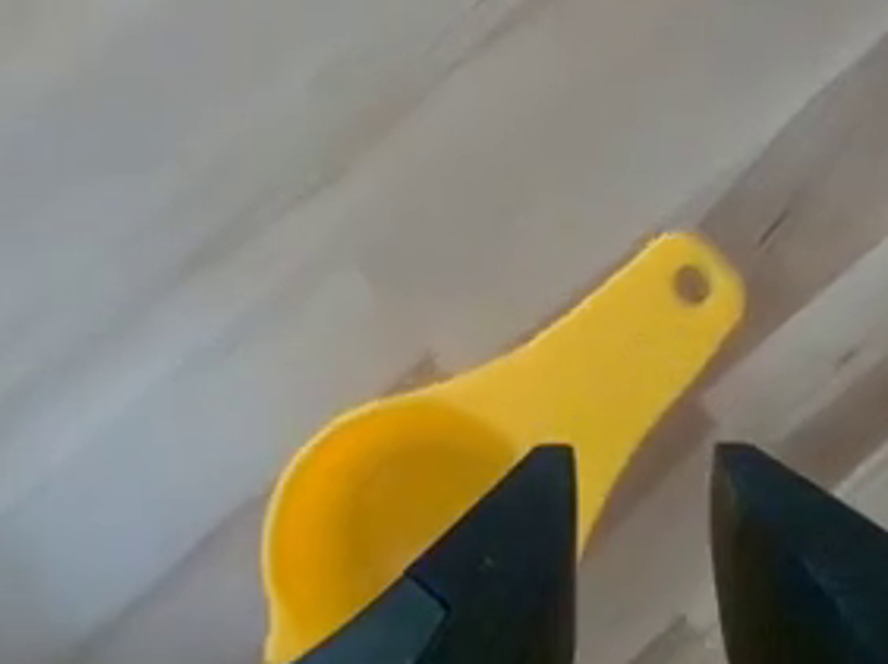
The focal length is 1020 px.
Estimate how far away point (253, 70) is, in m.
0.274
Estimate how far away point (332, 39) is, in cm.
27.6
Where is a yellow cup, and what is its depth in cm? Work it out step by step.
Position in the image: (464, 451)
Opposite edges: (265, 590), (735, 327)
Apparent size = sqrt((735 - 265)**2 + (590 - 327)**2) = 539 px
Real size ~ 12.8 cm
Distance = focal length * real size / apparent size = 1020 * 12.8 / 539 = 24.2 cm
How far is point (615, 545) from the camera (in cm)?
28.0
